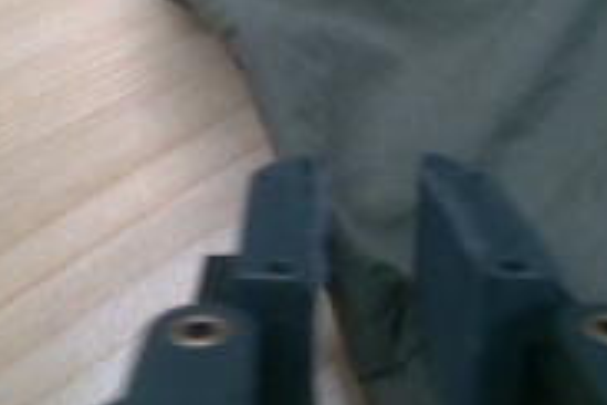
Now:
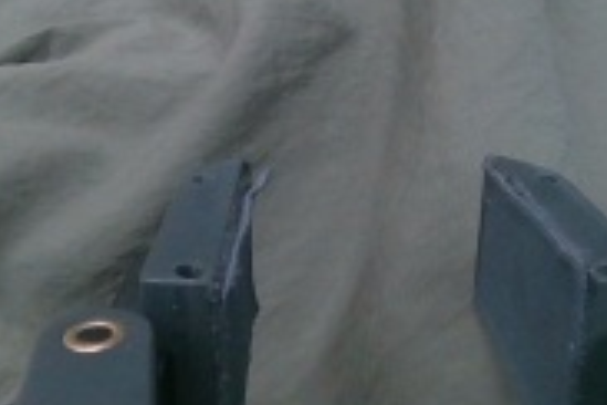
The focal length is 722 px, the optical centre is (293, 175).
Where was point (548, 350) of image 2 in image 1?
on the gripper
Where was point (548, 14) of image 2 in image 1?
out of view
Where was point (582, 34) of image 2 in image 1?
out of view
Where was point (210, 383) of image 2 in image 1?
on the gripper
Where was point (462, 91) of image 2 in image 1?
out of view
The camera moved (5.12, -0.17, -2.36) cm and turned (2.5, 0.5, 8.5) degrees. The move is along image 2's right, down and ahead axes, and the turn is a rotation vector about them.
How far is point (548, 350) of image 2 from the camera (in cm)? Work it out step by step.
Match in image 1: it moves with the camera, so can't triangulate
Depth: about 8.4 cm
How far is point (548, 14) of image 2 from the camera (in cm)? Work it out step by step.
Match in image 1: out of view, so can't triangulate
Depth: about 17.8 cm
